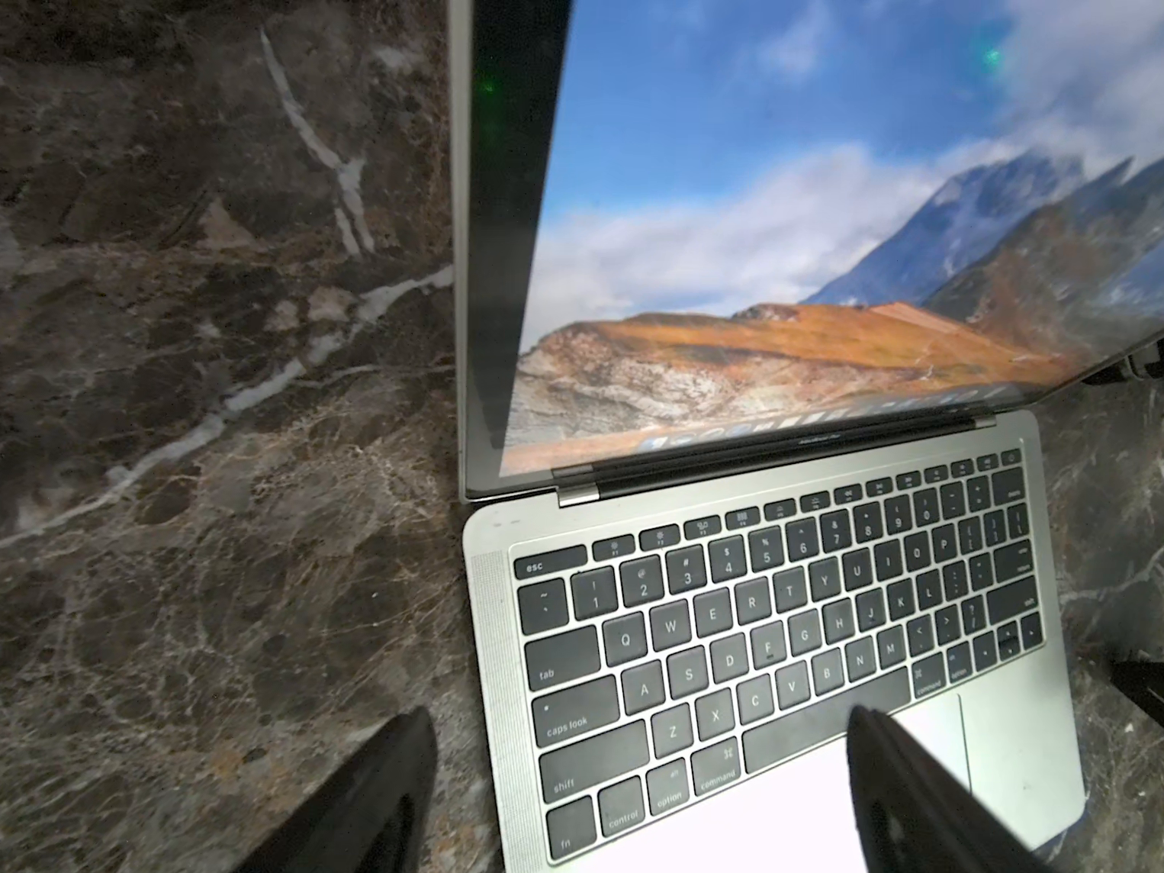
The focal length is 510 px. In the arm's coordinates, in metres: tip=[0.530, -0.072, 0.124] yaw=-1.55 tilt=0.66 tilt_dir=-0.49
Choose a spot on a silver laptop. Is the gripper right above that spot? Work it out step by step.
Silver laptop: at (770, 313)
Going straight down, the gripper lands at: (546, 623)
Error right in the image ≈ 0.036 m
Error up in the image ≈ 0.081 m
Image right, in the arm's axes = (cos(yaw), sin(yaw)) = (cos(-1.55), sin(-1.55)) = (0.021, -1.000)
Image up, in the arm's axes = (-sin(yaw), cos(yaw)) = (1.000, 0.021)
Move = error right × image right + error up × image up = 0.036 × (0.021, -1.000) + 0.081 × (1.000, 0.021) = (0.082, -0.034) m
New position = tip + move = (0.530, -0.072) + (0.082, -0.034) = (0.612, -0.106) m
Length of the move = √(0.082² + (-0.034)²) = 0.089 m
Lined up (within 0.02 m)? 0.089 ≥ 0.02, so no
